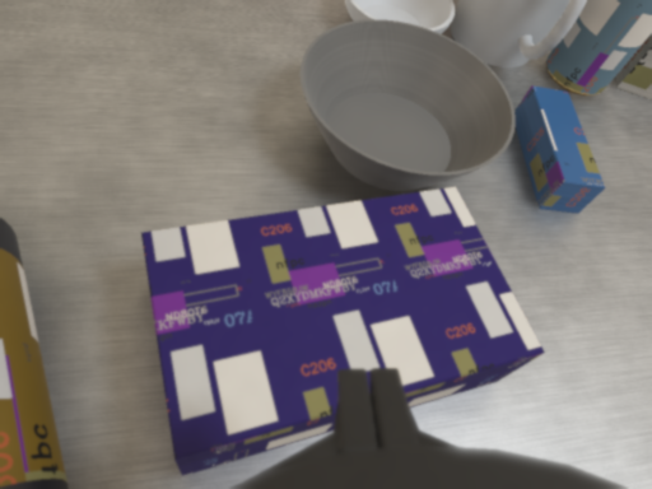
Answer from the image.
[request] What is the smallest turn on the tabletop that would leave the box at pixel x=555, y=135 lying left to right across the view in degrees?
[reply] 90
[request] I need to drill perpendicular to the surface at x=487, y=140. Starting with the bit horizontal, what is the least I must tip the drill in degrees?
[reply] 28
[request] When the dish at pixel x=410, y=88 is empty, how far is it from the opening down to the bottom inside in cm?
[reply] 4.0
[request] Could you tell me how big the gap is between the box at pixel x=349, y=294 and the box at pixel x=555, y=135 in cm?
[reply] 8.6
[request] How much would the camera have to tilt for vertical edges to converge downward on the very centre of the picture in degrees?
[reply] 34
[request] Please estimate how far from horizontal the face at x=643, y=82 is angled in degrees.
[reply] 90
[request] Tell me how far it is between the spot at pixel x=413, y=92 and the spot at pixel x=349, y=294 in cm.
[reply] 19.3
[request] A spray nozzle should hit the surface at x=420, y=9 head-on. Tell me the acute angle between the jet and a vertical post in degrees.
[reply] 46
